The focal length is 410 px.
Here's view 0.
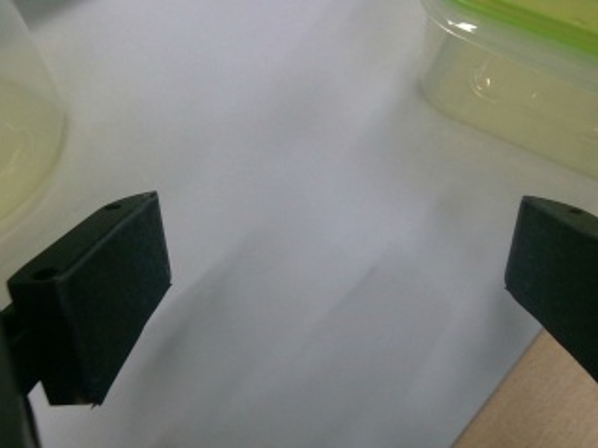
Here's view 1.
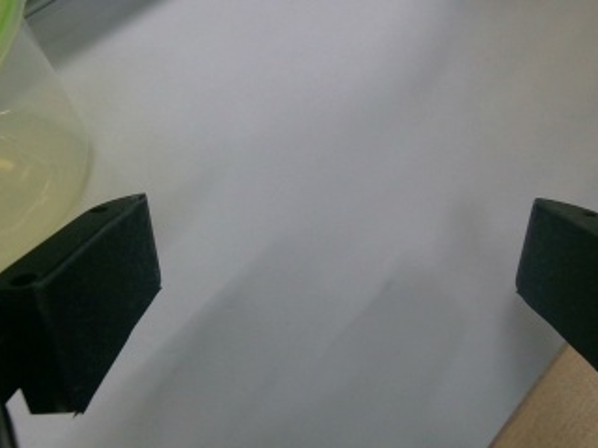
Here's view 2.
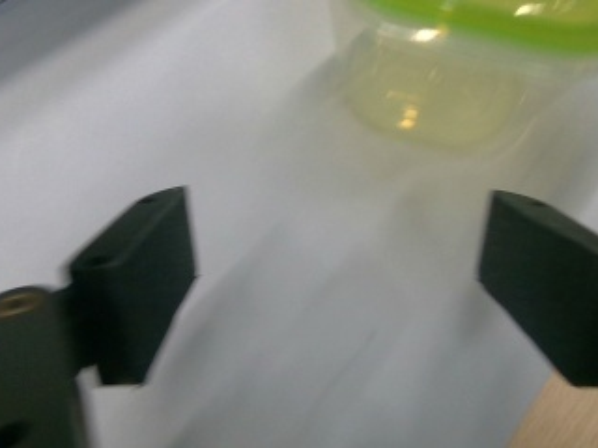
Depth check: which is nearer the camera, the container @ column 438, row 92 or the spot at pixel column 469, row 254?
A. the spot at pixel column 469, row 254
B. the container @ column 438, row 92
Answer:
A
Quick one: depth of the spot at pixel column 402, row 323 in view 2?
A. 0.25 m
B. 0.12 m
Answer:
B
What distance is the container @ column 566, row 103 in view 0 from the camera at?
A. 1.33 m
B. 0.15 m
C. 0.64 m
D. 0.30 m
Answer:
B
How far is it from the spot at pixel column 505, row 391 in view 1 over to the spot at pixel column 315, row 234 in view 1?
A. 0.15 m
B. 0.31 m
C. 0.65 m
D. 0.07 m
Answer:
D
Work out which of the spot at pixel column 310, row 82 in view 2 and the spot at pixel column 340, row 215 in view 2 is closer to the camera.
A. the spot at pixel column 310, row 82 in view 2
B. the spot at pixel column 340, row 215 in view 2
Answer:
B
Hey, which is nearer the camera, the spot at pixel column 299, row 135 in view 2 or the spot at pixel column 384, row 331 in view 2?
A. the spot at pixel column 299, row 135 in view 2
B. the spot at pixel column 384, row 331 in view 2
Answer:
B
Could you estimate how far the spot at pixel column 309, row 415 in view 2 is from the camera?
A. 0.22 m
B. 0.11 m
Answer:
B
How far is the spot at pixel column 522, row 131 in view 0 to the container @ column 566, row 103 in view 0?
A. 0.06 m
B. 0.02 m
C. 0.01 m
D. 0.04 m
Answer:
B
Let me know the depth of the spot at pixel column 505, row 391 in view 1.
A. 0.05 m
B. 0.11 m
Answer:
B
